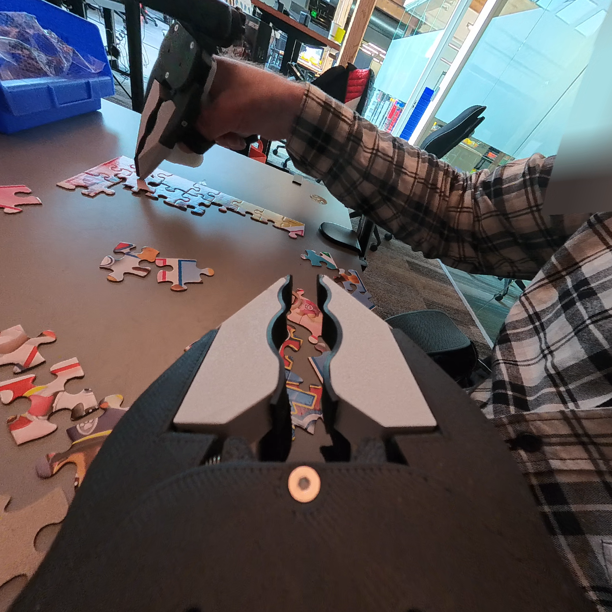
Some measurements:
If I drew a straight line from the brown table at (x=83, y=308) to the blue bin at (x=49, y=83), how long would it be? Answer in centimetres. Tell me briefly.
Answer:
Around 31.4 cm.
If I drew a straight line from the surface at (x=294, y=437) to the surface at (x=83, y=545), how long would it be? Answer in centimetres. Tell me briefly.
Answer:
Around 14.2 cm.
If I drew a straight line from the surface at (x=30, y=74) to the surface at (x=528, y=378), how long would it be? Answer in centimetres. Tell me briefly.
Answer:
Around 65.4 cm.
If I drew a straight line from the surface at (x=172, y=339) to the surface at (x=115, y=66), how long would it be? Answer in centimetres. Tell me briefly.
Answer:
Around 394.1 cm.
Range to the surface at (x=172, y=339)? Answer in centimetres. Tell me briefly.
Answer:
Looks like 19.2 cm.
